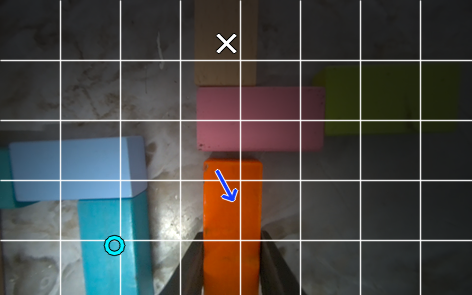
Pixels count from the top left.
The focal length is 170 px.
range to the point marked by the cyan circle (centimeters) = 8
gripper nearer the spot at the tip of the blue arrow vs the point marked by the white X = spot at the tip of the blue arrow
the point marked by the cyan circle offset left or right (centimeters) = left 6
